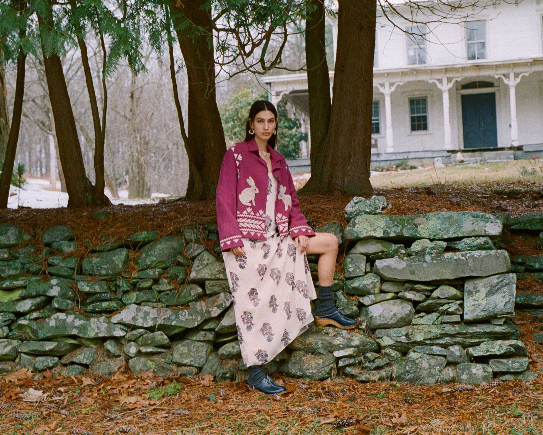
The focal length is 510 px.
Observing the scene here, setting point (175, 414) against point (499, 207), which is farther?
point (499, 207)

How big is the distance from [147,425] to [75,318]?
1376mm

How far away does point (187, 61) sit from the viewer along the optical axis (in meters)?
5.09

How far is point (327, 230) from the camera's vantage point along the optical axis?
405 centimetres

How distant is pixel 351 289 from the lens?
12.7 feet

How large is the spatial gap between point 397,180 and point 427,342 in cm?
791

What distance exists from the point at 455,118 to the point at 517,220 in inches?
552

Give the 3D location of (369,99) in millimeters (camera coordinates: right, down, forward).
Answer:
(973, -1176, 5122)

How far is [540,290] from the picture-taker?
412cm

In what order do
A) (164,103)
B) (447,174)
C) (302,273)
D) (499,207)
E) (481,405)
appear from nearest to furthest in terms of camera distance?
(481,405) < (302,273) < (499,207) < (447,174) < (164,103)

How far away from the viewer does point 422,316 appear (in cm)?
376

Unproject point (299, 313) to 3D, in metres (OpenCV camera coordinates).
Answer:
(0.20, 0.69, 3.68)

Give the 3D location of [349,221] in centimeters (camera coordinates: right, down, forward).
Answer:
(63, 3, 412)

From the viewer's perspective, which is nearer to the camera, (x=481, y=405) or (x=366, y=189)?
(x=481, y=405)

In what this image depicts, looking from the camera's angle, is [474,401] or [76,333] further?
[76,333]

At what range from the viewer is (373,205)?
13.5 ft

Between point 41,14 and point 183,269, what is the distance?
7.05ft

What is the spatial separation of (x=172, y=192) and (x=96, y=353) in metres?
26.6

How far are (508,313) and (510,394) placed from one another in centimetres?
60

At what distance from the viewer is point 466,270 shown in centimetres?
370

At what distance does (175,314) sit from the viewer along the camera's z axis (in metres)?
3.95

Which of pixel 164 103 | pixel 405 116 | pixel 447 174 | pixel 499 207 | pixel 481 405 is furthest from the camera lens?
pixel 164 103

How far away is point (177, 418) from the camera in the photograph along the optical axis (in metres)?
3.18
